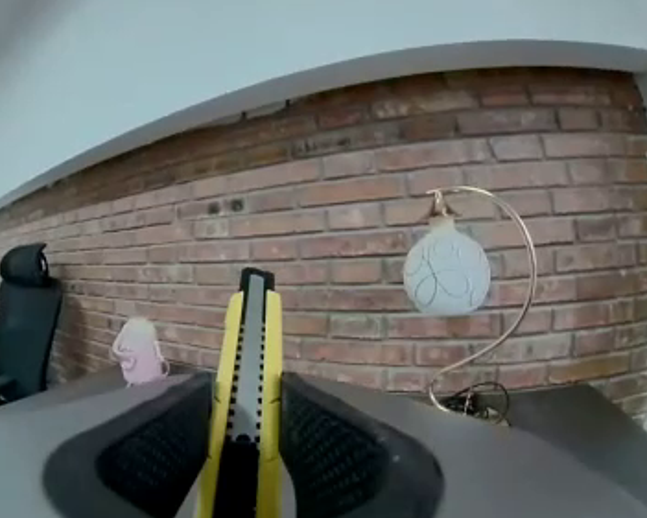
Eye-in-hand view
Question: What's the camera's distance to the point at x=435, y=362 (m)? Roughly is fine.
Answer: 0.58 m

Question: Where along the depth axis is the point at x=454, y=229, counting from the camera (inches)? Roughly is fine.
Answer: 17 in

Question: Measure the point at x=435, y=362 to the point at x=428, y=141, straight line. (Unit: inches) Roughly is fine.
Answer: 18 in

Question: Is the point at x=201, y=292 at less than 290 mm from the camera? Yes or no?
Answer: no

